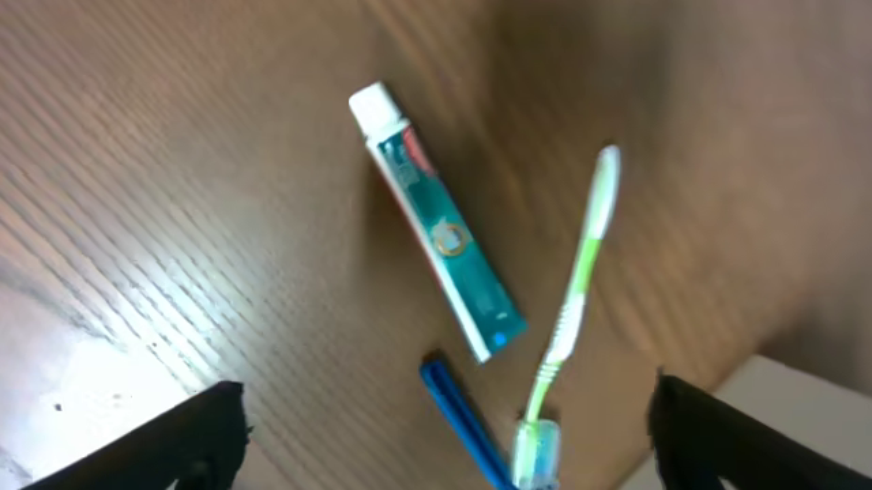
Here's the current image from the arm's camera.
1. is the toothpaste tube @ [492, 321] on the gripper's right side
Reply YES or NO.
YES
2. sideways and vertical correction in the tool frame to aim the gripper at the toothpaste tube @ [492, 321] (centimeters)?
2.8 right, 6.4 down
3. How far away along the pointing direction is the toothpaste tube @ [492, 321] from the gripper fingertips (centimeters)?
11.8
